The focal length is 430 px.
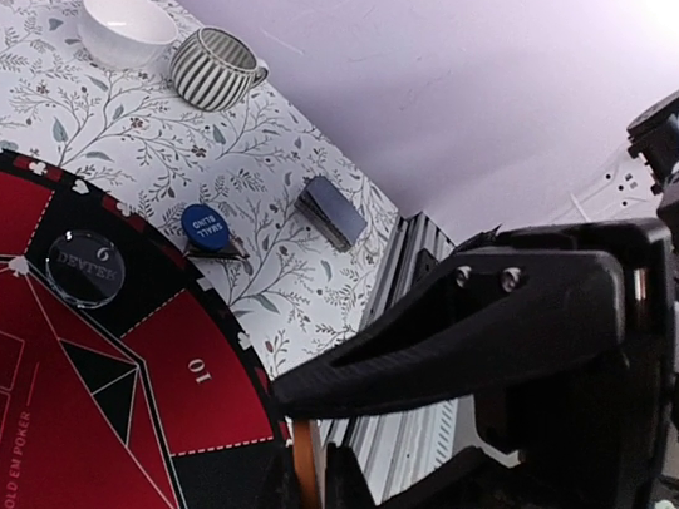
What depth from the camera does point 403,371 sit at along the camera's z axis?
8.2 cm

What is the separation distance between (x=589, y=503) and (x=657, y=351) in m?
0.05

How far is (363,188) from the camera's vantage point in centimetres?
65.2

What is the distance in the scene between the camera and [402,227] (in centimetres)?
68.3

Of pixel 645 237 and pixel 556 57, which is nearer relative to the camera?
pixel 645 237

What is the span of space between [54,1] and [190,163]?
305 mm

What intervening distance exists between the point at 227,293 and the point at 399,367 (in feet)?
0.98

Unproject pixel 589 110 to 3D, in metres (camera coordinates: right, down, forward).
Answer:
(0.408, -0.228, 0.588)

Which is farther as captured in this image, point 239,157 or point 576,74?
point 576,74

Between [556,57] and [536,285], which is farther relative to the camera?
[556,57]

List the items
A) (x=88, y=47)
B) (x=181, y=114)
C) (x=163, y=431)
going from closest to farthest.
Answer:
(x=163, y=431), (x=88, y=47), (x=181, y=114)

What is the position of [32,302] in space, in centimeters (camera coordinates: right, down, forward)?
(-20.1, 3.3, 23.0)

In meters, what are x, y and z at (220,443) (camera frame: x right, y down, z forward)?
(-0.083, 0.135, 0.275)

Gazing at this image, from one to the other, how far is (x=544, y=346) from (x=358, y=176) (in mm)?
607

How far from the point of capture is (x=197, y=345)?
1.011 feet

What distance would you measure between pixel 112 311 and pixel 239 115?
0.34m

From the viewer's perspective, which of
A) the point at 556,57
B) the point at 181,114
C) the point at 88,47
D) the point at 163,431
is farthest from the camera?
the point at 556,57

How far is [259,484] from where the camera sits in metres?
0.28

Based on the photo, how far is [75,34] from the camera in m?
0.39

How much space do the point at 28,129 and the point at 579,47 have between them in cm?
72.3

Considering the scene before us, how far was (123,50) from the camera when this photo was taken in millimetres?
364

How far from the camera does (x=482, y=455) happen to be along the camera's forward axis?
0.13 metres

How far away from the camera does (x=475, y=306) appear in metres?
0.12
